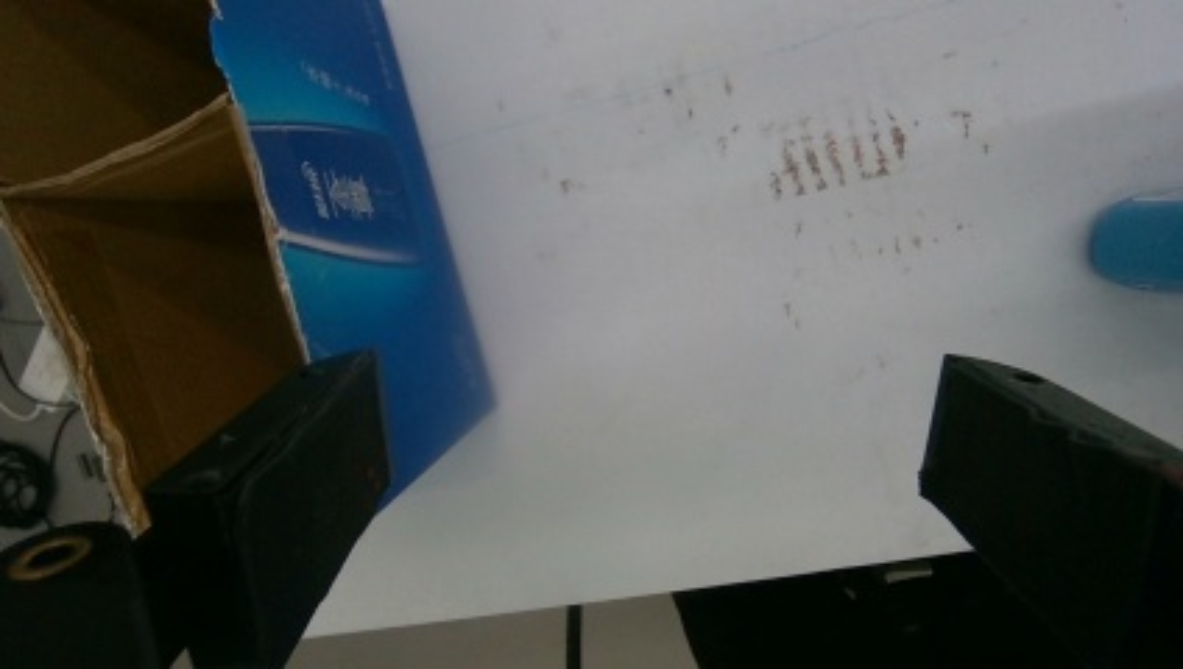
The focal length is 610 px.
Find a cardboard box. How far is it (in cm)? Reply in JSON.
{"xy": [219, 196], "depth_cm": 30.1}
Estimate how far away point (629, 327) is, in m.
0.357
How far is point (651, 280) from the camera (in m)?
0.351
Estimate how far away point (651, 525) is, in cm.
37.7
